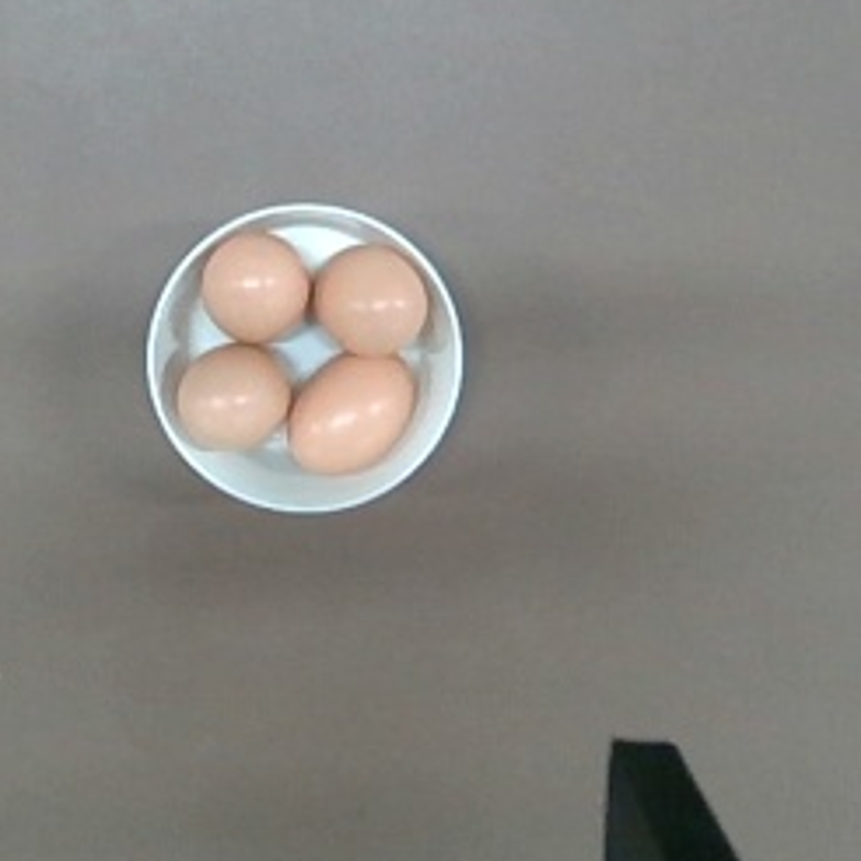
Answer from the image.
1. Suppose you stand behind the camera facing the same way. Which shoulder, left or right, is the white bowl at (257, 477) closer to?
Left
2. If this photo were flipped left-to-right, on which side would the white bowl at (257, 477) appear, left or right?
Right
